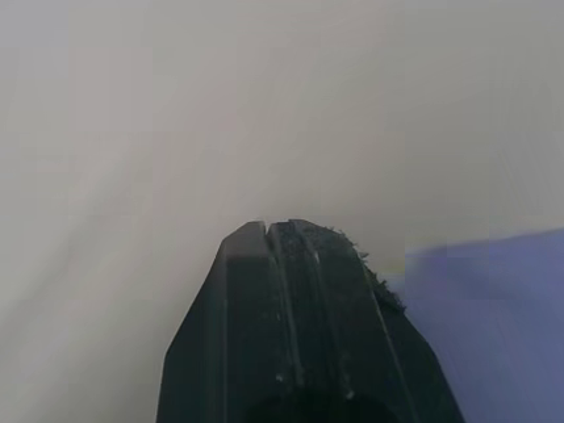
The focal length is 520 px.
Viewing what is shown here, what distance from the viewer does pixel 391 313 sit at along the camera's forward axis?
2.64 inches

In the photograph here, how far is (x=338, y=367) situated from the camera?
5.9cm

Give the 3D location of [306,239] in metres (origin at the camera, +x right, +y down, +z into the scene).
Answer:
(0.004, 0.004, 0.076)

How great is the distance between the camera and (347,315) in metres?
0.064

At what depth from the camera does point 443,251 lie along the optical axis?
0.099m

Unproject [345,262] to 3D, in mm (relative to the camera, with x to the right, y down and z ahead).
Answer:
(8, 7, 71)

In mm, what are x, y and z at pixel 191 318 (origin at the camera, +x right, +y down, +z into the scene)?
(-12, 15, 71)

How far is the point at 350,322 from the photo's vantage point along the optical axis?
0.064 meters

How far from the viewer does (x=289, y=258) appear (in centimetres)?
7.1

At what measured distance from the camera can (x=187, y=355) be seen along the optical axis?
0.211ft

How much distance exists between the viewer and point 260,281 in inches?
2.65

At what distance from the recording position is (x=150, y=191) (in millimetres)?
109
